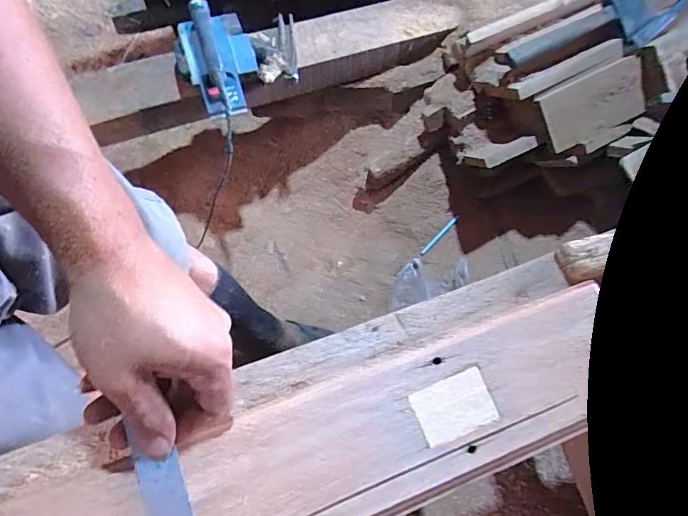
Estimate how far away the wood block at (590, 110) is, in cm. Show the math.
Edge pixels: (545, 124), (642, 77)
Real size parallel to the image plane ≈ 18.6 cm
Size in pixels = √((642 - 545)² + (124 - 77)²) = 108 px
Focal length ≈ 480 px
Depth = focal length · real size / size in pixels = 480 · 18.6 / 108 = 82.7 cm
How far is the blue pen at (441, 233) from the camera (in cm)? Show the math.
Edge pixels: (457, 217), (420, 255)
Real size parallel to the image plane ≈ 12.4 cm
Size in pixels = √((457 - 420)² + (255 - 217)²) = 53 px
Depth = focal length · real size / size in pixels = 480 · 12.4 / 53 = 112.3 cm
